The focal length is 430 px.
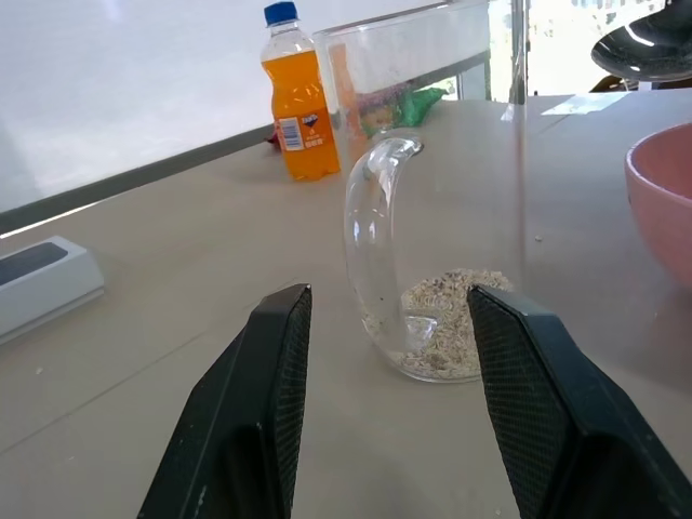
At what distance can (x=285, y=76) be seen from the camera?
0.40 meters

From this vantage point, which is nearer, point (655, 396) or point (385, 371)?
point (655, 396)

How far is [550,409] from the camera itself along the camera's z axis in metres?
0.06

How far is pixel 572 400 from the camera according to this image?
60 millimetres

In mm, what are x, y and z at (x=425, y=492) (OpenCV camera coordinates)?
(22, 64, 120)

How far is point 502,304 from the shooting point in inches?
3.30

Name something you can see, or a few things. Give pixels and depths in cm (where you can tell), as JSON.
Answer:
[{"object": "mug", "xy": [433, 216]}, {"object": "oatmeal", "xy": [443, 320], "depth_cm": 16.7}]

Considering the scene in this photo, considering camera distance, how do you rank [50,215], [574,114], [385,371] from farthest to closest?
[50,215] → [574,114] → [385,371]

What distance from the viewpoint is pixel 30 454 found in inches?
6.76

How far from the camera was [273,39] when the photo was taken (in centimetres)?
40.0

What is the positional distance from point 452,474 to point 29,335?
26.6 cm

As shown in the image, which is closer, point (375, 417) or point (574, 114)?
point (375, 417)

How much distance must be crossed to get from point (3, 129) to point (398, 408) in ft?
2.23

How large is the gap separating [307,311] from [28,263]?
0.901 feet

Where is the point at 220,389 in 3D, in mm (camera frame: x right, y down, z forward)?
(-20, 19, 66)

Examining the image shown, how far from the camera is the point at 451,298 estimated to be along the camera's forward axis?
0.561 ft

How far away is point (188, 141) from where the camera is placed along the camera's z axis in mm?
732

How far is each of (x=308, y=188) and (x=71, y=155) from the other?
0.43 m
